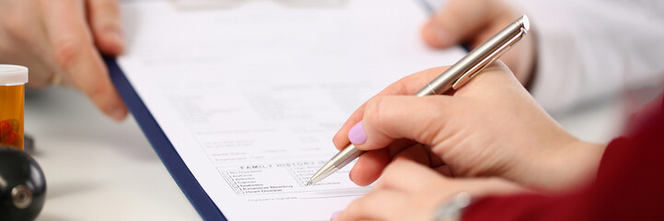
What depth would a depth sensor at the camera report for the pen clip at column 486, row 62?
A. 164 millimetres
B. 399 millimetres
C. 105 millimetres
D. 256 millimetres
B
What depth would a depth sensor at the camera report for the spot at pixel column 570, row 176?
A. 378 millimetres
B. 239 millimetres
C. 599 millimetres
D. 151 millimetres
A
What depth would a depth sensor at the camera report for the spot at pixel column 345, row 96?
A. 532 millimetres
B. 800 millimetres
A
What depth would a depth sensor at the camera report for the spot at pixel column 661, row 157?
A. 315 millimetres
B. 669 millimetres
A
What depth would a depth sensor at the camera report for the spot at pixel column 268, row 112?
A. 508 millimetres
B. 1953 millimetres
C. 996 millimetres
A
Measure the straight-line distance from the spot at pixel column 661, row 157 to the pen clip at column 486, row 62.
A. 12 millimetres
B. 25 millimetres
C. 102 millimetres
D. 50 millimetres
C
